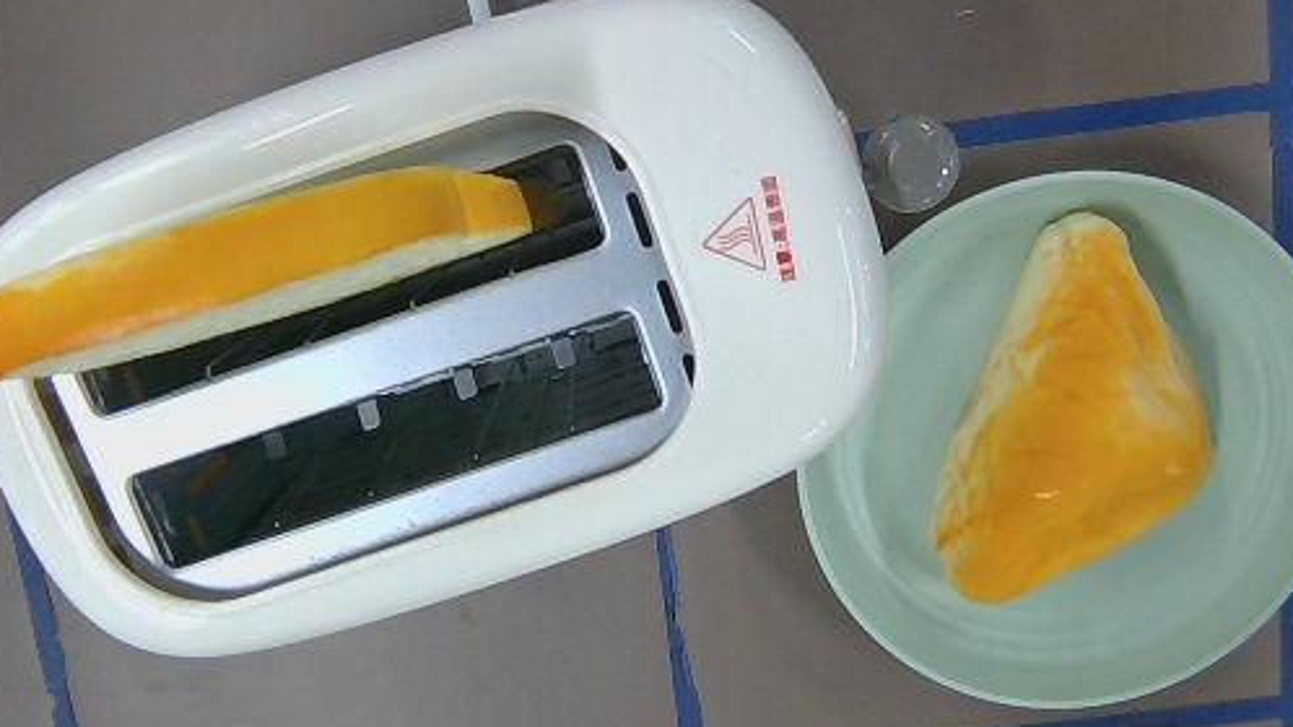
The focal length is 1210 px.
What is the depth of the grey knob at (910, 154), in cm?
30.6
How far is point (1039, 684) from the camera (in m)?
0.454
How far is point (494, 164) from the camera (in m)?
0.281
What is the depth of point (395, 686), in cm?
47.4
